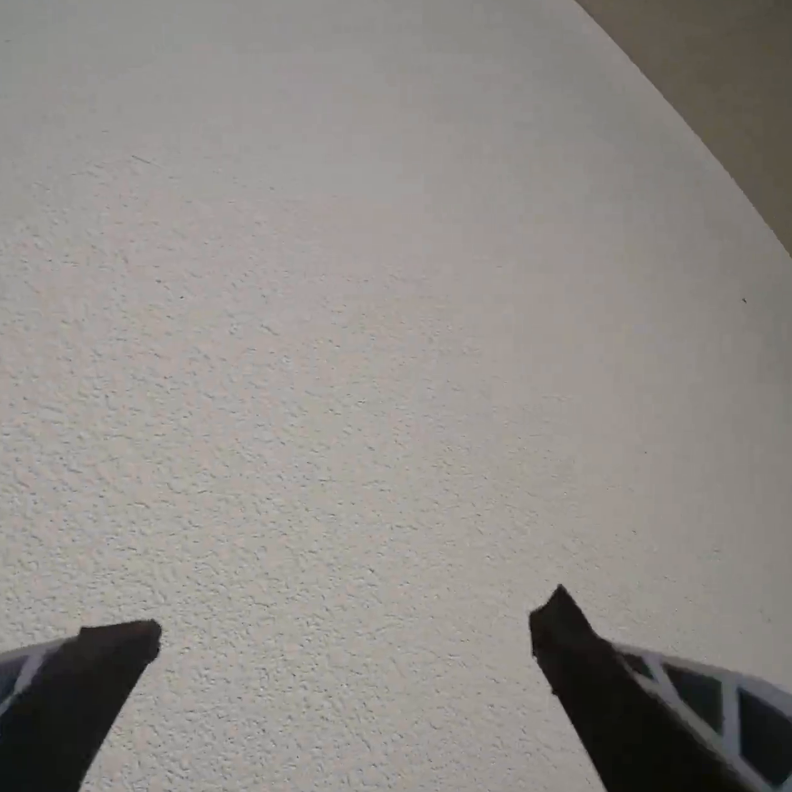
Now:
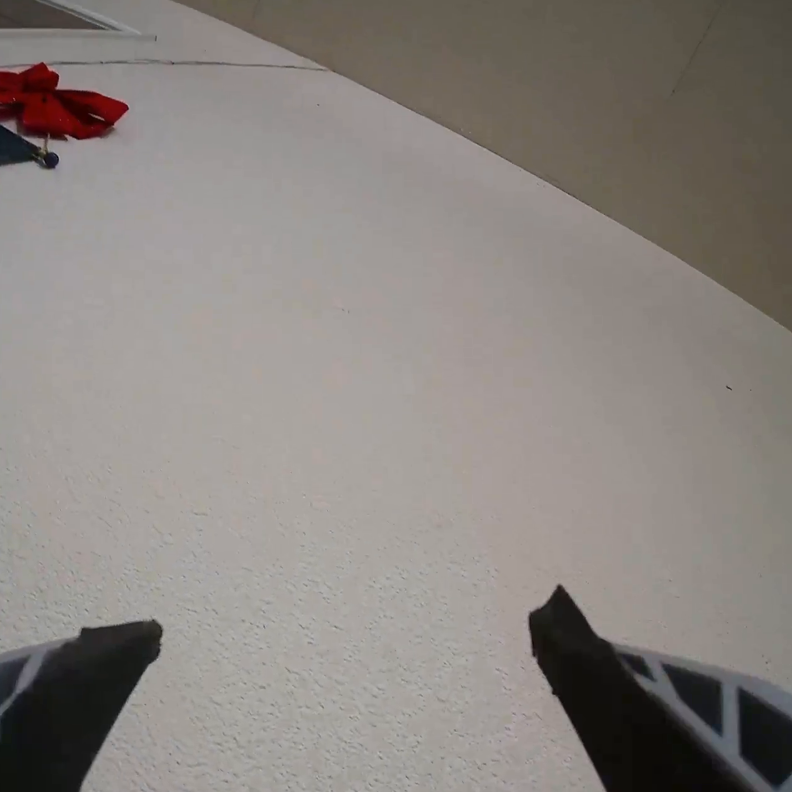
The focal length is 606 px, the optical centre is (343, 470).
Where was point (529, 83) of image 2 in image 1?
out of view
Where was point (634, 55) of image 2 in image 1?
out of view
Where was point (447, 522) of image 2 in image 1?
[429, 281]
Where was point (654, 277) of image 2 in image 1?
[702, 178]
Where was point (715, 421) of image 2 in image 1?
[725, 321]
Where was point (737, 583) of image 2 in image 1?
[707, 467]
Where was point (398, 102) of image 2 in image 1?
out of view
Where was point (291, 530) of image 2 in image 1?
[245, 216]
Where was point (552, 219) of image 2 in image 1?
[619, 81]
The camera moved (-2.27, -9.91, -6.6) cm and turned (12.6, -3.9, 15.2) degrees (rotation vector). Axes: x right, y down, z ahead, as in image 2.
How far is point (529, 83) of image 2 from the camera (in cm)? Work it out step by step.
Match in image 1: out of view, so can't triangulate
Depth ≈ 155.4 cm
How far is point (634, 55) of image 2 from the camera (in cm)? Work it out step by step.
Match in image 1: out of view, so can't triangulate
Depth ≈ 139.4 cm
